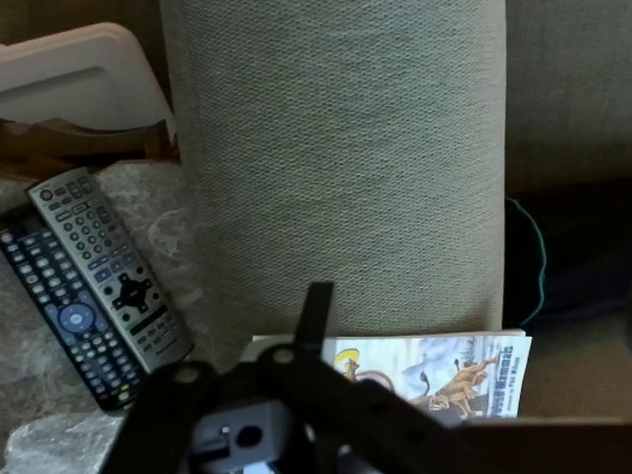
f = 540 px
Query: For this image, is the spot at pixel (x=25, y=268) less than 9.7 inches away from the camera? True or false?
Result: False.
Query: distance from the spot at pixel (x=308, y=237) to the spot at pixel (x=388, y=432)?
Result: Between the spot at pixel (x=308, y=237) and the spot at pixel (x=388, y=432), the distance is 12.1 inches.
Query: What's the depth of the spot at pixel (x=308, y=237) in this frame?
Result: The distance between the camera and the spot at pixel (x=308, y=237) comes out to 15.4 inches.
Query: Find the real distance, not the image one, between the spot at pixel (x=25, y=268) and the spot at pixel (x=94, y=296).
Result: Going straight from the spot at pixel (x=25, y=268) to the spot at pixel (x=94, y=296) covers 2.2 inches.
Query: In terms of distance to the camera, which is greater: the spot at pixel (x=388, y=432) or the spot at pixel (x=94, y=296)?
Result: In terms of distance to the camera, between the spot at pixel (x=388, y=432) and the spot at pixel (x=94, y=296) the larger belongs to the spot at pixel (x=94, y=296).
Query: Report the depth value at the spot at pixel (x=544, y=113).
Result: In this image, the depth of the spot at pixel (x=544, y=113) is roughly 25.9 inches.
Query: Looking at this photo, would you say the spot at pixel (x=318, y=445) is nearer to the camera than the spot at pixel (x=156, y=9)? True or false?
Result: True.
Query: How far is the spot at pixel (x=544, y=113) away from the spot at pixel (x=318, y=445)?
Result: From the spot at pixel (x=544, y=113) to the spot at pixel (x=318, y=445) it is 26.0 inches.
